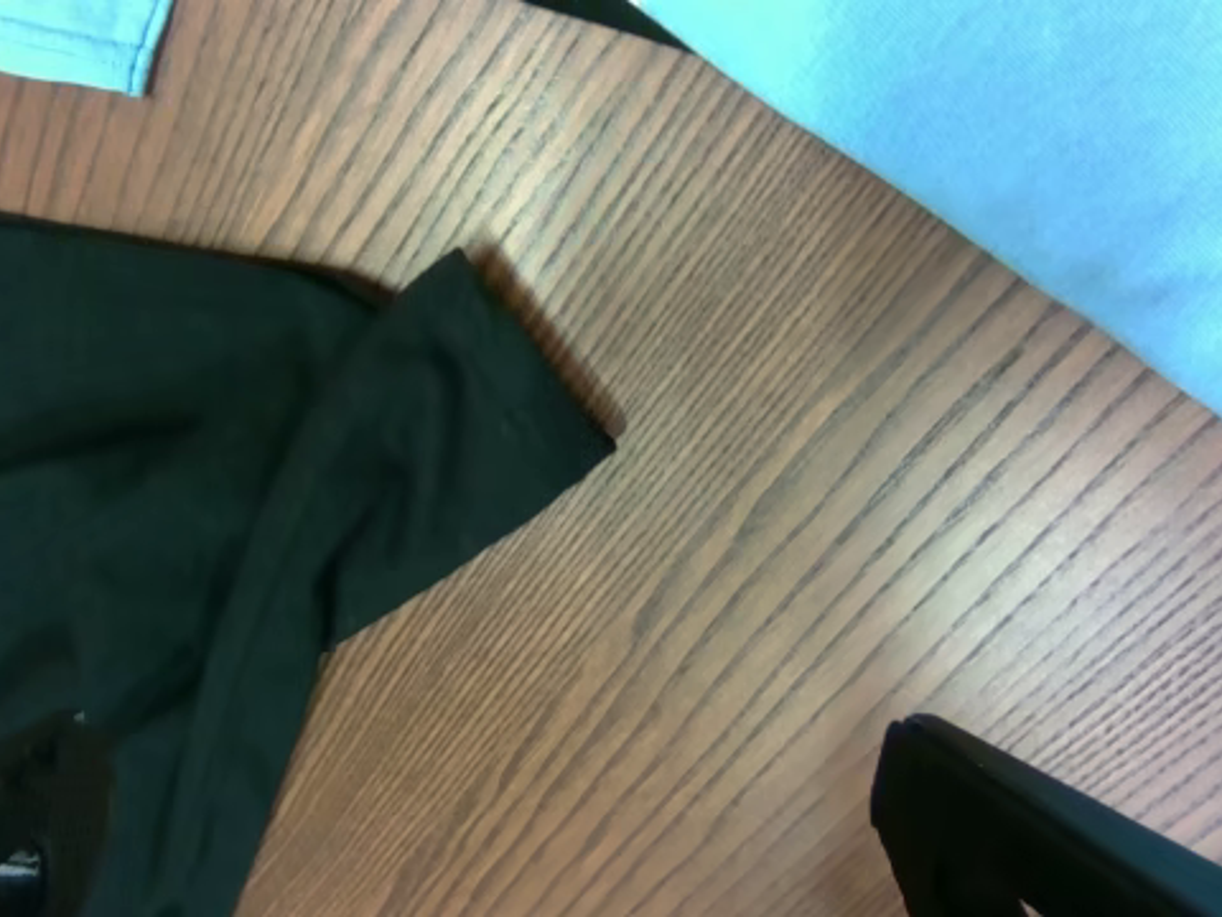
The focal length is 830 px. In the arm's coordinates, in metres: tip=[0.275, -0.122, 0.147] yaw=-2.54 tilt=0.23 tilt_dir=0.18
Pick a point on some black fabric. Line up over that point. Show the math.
Black fabric: pixel (87, 462)
Spot straight below the gripper: (606, 401)
Offset right in the picture ≈ -0.179 m
Offset up in the picture ≈ -0.033 m
Picture right, in the arm's axes = (cos(yaw), sin(yaw)) = (cos(-2.54), sin(-2.54)) = (-0.824, -0.566)
Picture up, in the arm's axes = (-sin(yaw), cos(yaw)) = (0.566, -0.824)
Move = offset right × picture right + offset up × picture up = -0.179 × (-0.824, -0.566) + (-0.033) × (0.566, -0.824) = (0.129, 0.129) m
Target = tip + move = (0.275, -0.122) + (0.129, 0.129) = (0.404, 0.007) m
Distance to move = √(0.129² + 0.129²) = 0.182 m
Lined up to begin with (within 0.02 m)? 0.182 ≥ 0.02, so no
